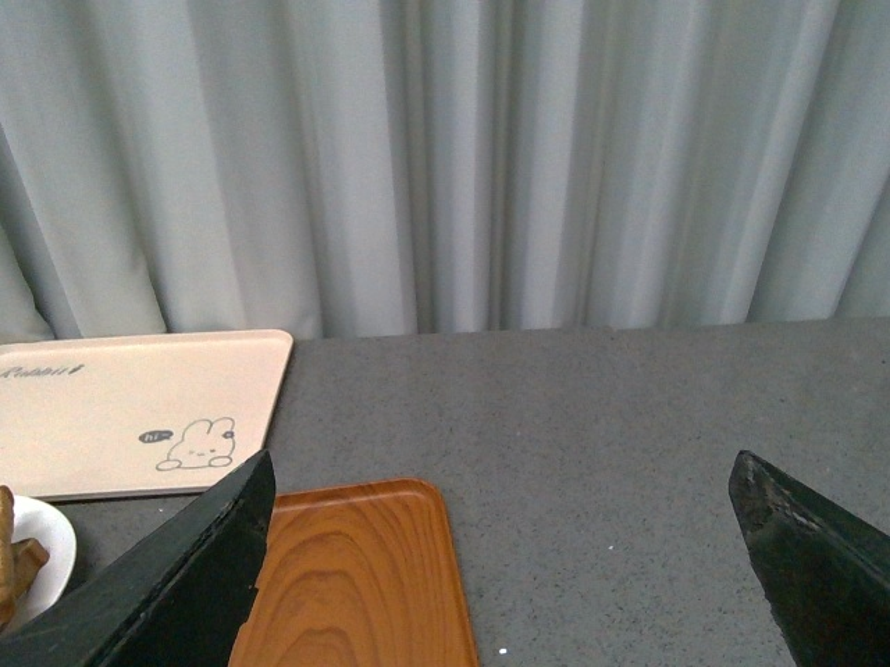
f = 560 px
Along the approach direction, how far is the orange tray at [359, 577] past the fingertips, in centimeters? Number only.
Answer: 18.6
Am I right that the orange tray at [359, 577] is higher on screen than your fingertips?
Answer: no
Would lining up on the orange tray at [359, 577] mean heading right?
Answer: no
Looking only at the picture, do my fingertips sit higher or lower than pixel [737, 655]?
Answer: higher
